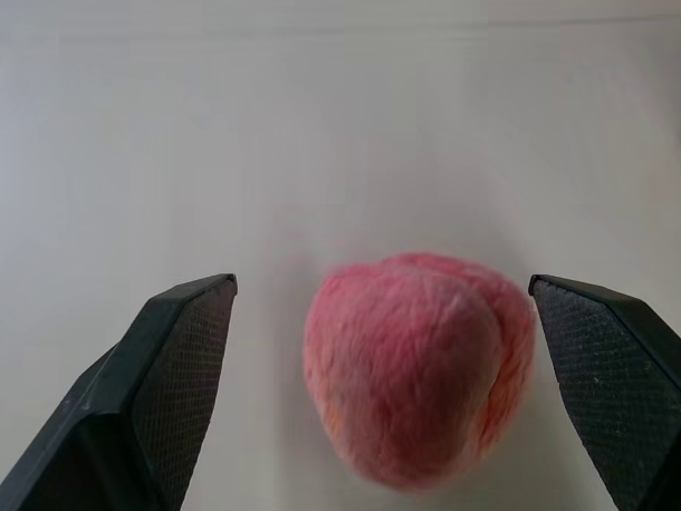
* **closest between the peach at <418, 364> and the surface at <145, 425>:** the surface at <145, 425>
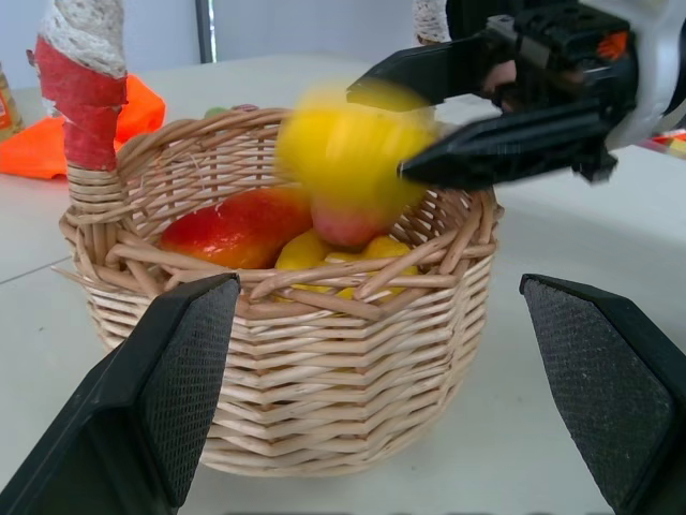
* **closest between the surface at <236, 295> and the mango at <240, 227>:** the surface at <236, 295>
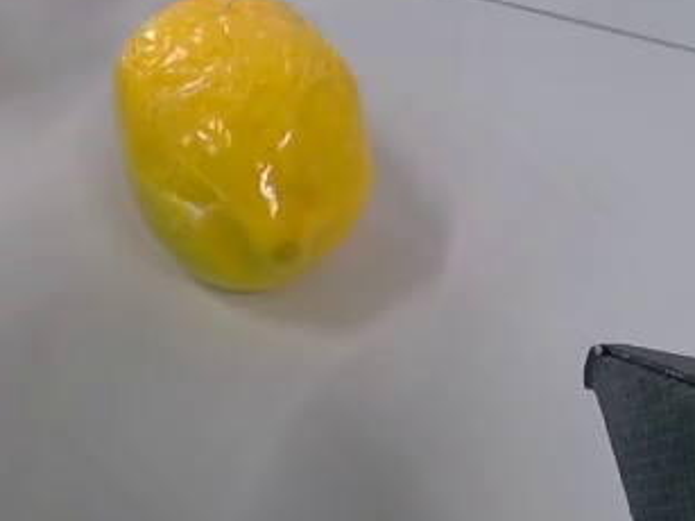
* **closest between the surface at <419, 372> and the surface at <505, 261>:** the surface at <419, 372>
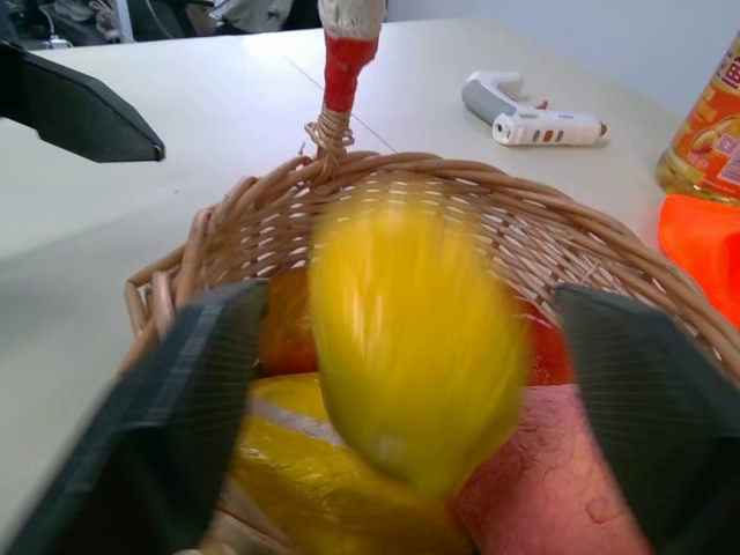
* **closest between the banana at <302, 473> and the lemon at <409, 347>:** the lemon
